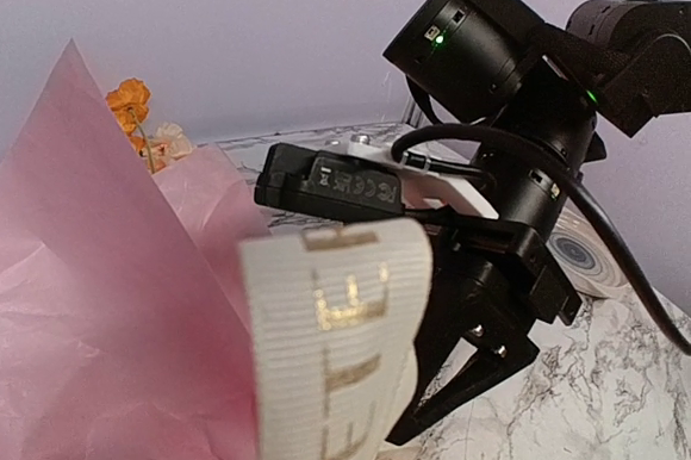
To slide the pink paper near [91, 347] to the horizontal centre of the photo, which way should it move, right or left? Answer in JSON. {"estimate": "right"}
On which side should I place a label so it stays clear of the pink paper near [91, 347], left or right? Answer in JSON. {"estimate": "right"}
